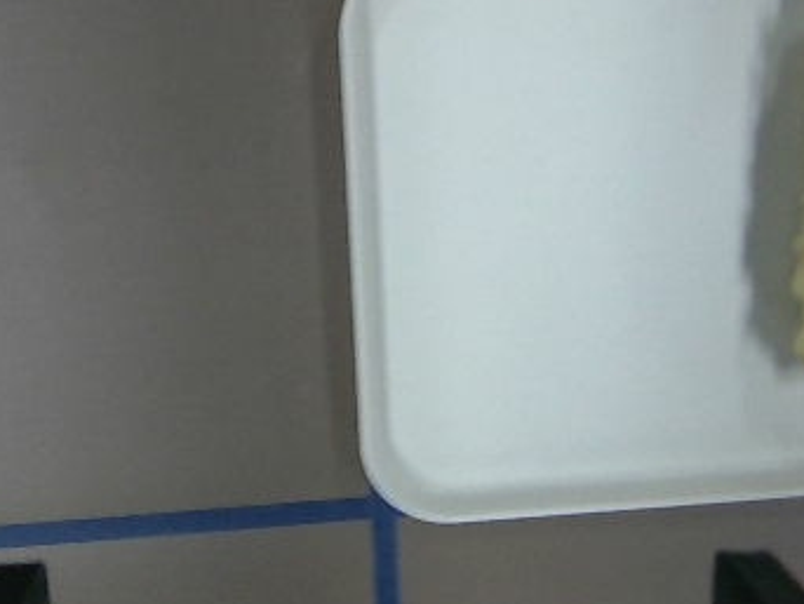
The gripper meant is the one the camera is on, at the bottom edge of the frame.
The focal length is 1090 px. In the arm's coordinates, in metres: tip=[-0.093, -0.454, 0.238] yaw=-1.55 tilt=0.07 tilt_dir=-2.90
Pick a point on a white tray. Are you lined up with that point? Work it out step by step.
White tray: pixel (584, 92)
Where the gripper would land: (316, 223)
Gap right in the image ≈ 0.097 m
Gap up in the image ≈ 0.046 m
Image right, in the arm's axes = (cos(yaw), sin(yaw)) = (cos(-1.55), sin(-1.55)) = (0.021, -1.000)
Image up, in the arm's axes = (-sin(yaw), cos(yaw)) = (1.000, 0.021)
Move = gap right × image right + gap up × image up = 0.097 × (0.021, -1.000) + 0.046 × (1.000, 0.021) = (0.048, -0.096) m
New position = tip + move = (-0.093, -0.454) + (0.048, -0.096) = (-0.045, -0.550) m
Distance to move = √(0.048² + (-0.096)²) = 0.107 m
Lined up (within 0.02 m)? 0.107 ≥ 0.02, so no
